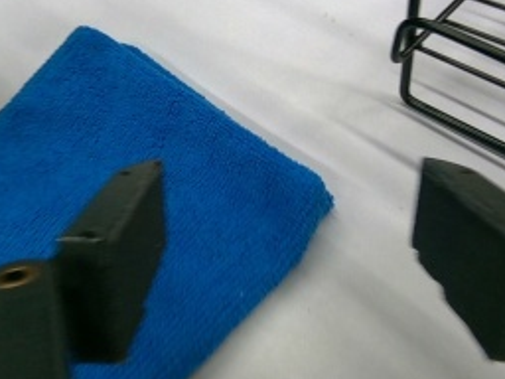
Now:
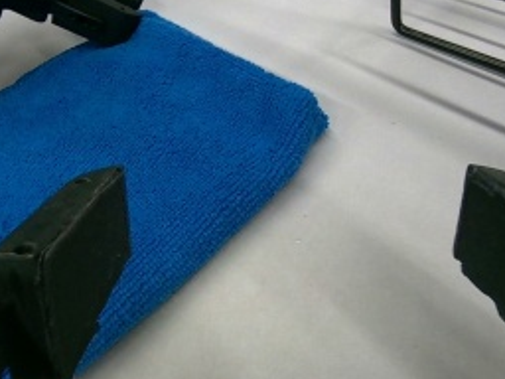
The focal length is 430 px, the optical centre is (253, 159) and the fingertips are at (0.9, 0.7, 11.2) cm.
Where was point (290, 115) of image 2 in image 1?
[296, 202]
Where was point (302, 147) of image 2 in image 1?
[308, 235]
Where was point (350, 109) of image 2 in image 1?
[356, 187]
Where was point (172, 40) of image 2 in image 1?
[160, 93]
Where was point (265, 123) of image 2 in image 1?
[268, 206]
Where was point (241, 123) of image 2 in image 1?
[242, 202]
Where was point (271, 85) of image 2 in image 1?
[275, 165]
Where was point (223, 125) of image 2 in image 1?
[223, 203]
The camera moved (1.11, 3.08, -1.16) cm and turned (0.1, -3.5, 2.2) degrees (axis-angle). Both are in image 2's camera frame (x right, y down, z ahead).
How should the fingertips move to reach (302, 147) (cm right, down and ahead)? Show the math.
In image 1: (308, 235)
Lens distortion: small
Without the rotation = (308, 235) rotated by (-0.1, 3.5, -2.2) degrees = (338, 234)
Disparity in y = 234 - 147 = 87 px
Pixels from centre = 234 - 159 = 75 px
Depth = (focal length * move down - pixels from centre * move ahead) / disparity = (430 * 3.08 - 75 * (-1.16)) / 87 = (1324.4 - (-87)) / 87 = 1411.4 / 87 = 16.2 cm
Right of the camera = (x - centre x) * depth / focal length = (302 - 253) * 16.2 / 430 = 1.8 cm
Down from the camera = (y - centre y) * depth / focal length = (147 - 159) * 16.2 / 430 = -0.5 cm
From the fingertips = (right, down, depth) - fingertips = (1.8, -0.5, 16.2) - (0.9, 0.7, 11.2) = (0.9, -1.2, 5.0) cm
Would closing now pinch that exact spot? no
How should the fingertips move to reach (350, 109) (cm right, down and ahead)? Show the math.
In image 1: (356, 187)
Lens distortion: small
Without the rotation = (356, 187) rotated by (-0.1, 3.5, -2.2) degrees = (385, 184)
Disparity in y = 184 - 109 = 75 px
Pixels from centre = 184 - 159 = 25 px
Depth = (focal length * move down - pixels from centre * move ahead) / disparity = (430 * 3.08 - 25 * (-1.16)) / 75 = (1324.4 - (-29)) / 75 = 1353.4 / 75 = 18.0 cm
Right of the camera = (x - centre x) * depth / focal length = (350 - 253) * 18.0 / 430 = 4.1 cm
Down from the camera = (y - centre y) * depth / focal length = (109 - 159) * 18.0 / 430 = -2.1 cm
From the fingertips = (right, down, depth) - fingertips = (4.1, -2.1, 18.0) - (0.9, 0.7, 11.2) = (3.2, -2.8, 6.8) cm
Would closing now pinch that exact spot? no
